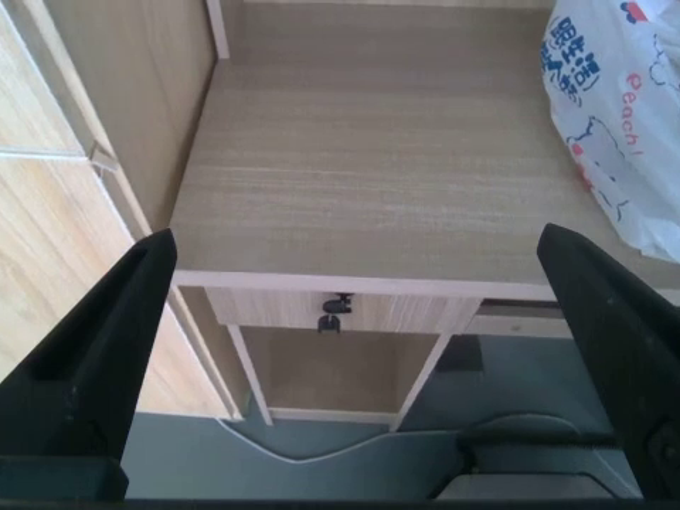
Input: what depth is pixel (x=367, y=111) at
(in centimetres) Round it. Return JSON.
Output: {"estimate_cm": 54}
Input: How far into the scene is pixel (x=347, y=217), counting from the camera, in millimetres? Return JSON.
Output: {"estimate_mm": 447}
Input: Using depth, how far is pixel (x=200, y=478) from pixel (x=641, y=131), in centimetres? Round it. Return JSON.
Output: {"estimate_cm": 92}
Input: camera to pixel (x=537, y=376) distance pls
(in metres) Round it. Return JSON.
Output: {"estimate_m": 1.08}
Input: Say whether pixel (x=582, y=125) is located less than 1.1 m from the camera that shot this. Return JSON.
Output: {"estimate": true}
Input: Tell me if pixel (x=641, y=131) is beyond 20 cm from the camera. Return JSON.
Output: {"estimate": true}
